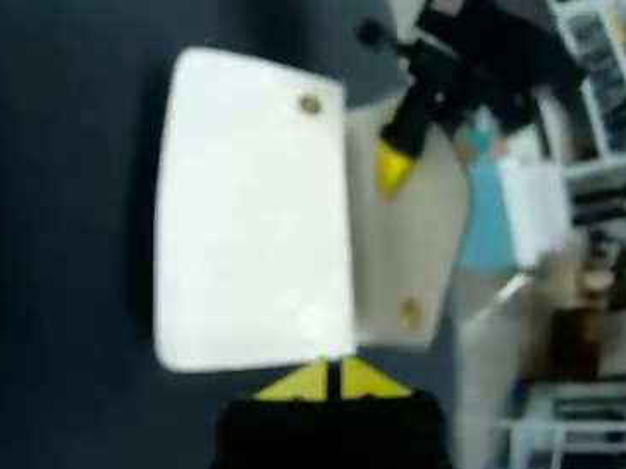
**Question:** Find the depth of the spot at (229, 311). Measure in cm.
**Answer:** 20.1 cm

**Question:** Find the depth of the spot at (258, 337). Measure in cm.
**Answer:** 20.7 cm

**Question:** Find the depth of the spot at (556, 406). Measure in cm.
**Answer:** 236.0 cm

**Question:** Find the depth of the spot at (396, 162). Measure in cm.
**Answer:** 25.1 cm

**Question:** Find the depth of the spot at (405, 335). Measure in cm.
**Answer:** 24.8 cm

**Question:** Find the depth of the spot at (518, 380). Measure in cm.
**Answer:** 299.5 cm

